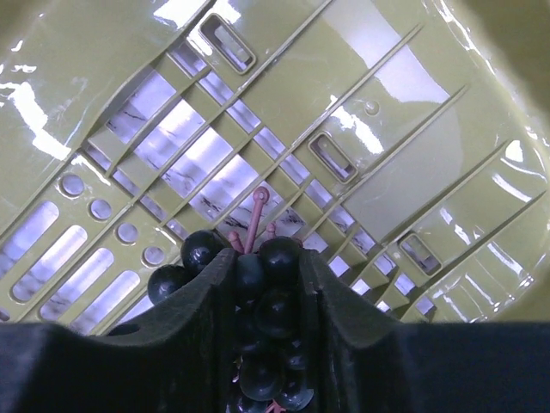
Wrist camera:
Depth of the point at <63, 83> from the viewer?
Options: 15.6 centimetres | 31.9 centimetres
15.6 centimetres
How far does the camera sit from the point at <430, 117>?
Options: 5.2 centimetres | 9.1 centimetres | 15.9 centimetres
15.9 centimetres
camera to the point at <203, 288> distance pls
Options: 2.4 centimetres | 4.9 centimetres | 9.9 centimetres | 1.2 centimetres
9.9 centimetres
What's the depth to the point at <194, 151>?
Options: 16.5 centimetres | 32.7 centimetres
16.5 centimetres
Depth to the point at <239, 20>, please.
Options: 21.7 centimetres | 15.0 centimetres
15.0 centimetres
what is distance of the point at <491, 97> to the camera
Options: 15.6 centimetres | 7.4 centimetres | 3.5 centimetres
15.6 centimetres
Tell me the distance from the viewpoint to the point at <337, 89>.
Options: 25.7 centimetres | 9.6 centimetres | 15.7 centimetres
15.7 centimetres
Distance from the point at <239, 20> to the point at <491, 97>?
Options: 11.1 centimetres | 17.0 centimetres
11.1 centimetres
